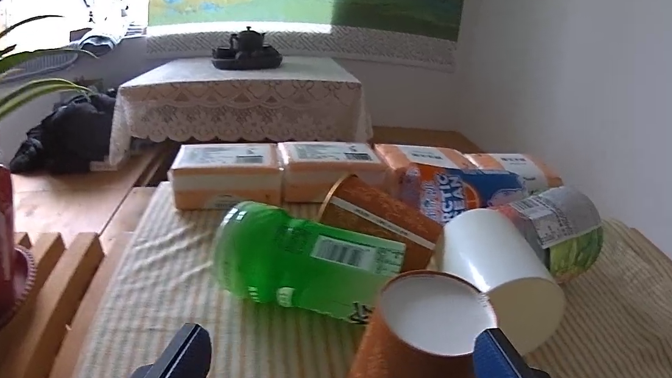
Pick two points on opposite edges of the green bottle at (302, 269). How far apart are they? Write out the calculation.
Actual size ≈ 5.4 cm
Opposite edges: (292, 306), (316, 223)
Apparent size = sqrt((316 - 292)^2 + (306 - 223)^2) = 86 px
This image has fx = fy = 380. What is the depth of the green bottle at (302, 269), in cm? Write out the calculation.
Depth = focal length * actual size / apparent size = 380 * 5.4 / 86 = 23.9 cm
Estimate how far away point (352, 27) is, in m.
1.546
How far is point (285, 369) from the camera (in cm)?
21.2
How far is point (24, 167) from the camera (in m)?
1.064
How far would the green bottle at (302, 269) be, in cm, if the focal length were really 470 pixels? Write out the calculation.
Depth = focal length * actual size / apparent size = 470 * 5.4 / 86 = 29.5 cm
